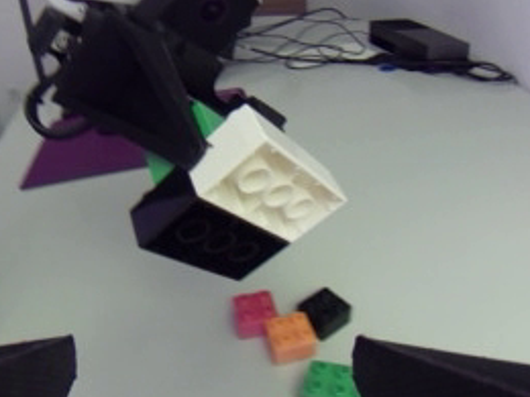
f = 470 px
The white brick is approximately 34 mm in width.
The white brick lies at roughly 176 mm from the camera.
